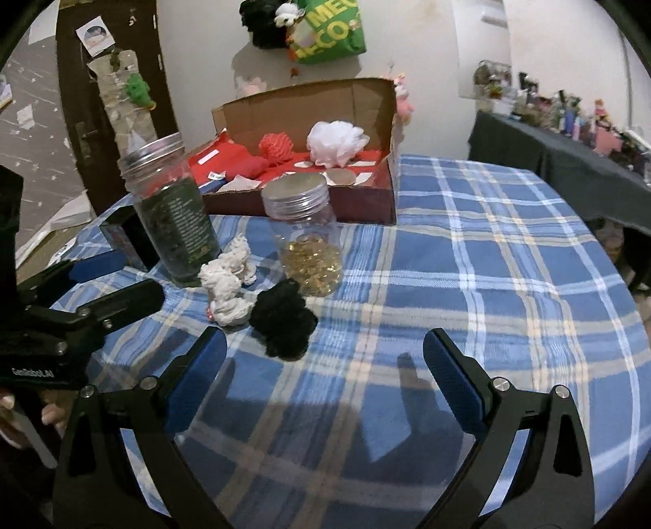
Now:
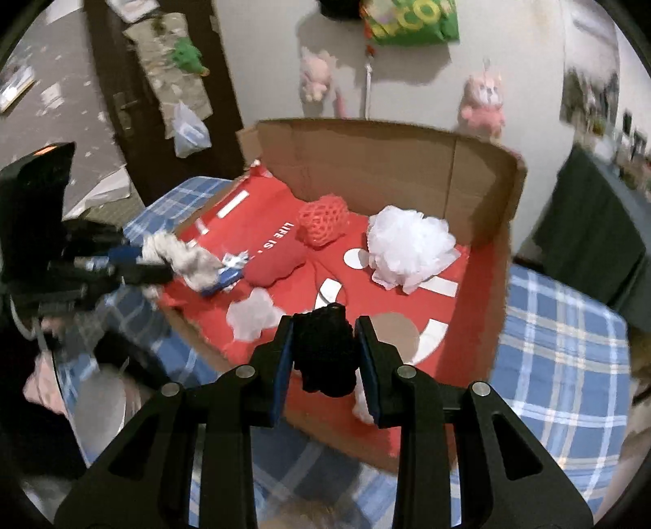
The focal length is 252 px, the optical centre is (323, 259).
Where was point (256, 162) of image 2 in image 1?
[224, 129]
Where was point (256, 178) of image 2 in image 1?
[223, 142]
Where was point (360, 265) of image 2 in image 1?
[306, 166]
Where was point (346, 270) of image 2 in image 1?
[297, 168]
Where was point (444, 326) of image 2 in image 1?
[370, 173]
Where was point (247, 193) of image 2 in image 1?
[217, 151]
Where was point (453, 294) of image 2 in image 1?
[373, 164]
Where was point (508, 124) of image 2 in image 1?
[416, 110]
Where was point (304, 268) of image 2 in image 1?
[268, 173]
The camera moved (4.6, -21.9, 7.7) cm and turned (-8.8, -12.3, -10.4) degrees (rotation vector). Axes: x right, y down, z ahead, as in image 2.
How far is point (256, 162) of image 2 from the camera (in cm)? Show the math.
In image 1: (224, 129)
Lens distortion: too large to triangulate
Depth by eye: about 34.9 cm
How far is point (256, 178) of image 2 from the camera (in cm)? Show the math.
In image 1: (223, 142)
Lens distortion: too large to triangulate
Depth by eye: about 37.6 cm
